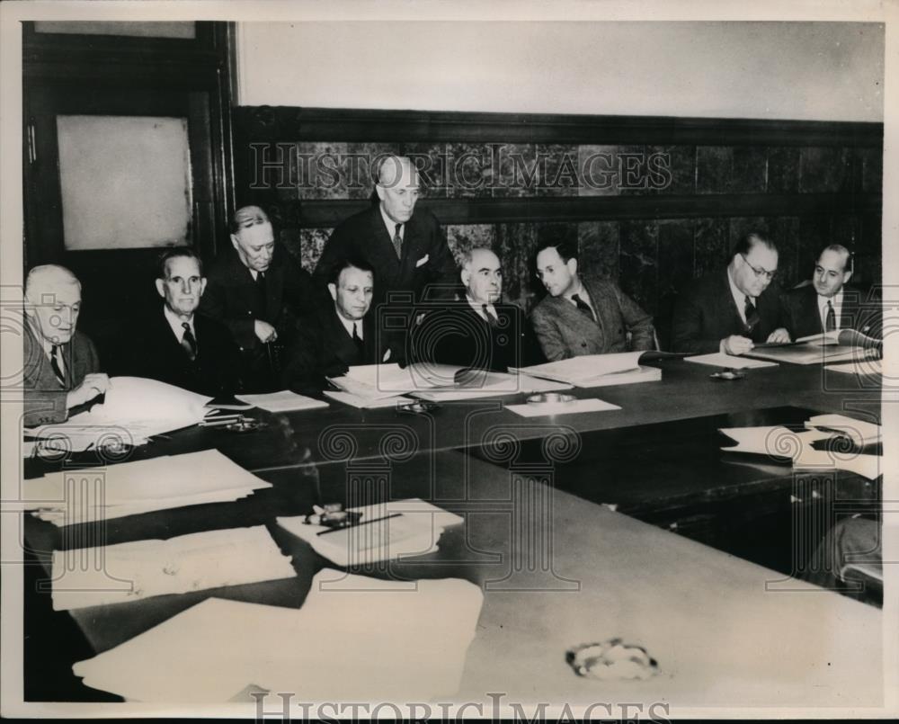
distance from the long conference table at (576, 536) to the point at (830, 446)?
Roughly 90.3 centimetres.

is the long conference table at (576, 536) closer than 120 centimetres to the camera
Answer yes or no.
No.

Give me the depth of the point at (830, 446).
Roughly 342.4 centimetres.

